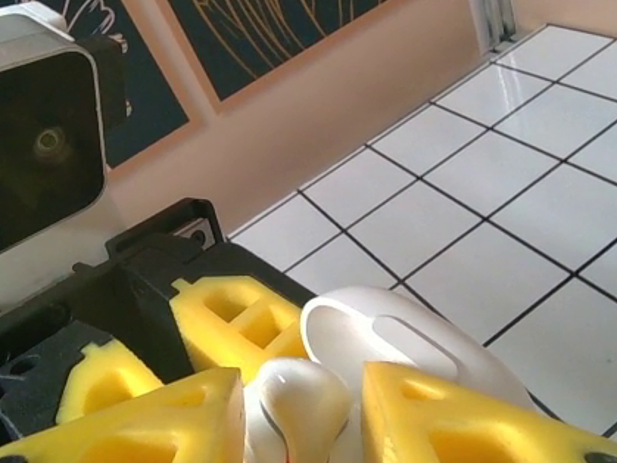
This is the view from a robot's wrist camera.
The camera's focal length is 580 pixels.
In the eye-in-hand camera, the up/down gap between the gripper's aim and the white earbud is 0.001 metres down.
